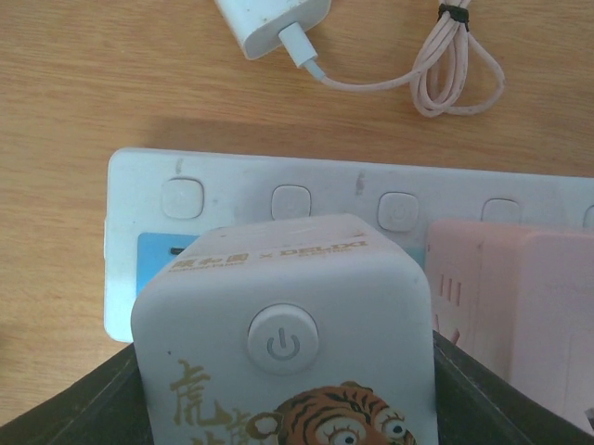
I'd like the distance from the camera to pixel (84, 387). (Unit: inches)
2.4 in.
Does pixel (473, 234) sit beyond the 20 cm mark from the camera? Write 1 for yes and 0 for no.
0
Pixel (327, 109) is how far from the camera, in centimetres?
16.9 cm.
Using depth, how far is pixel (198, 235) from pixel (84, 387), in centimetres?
8.4 cm.
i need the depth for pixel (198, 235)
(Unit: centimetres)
14.2 cm.
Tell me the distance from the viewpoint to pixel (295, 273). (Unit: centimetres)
6.5 cm.
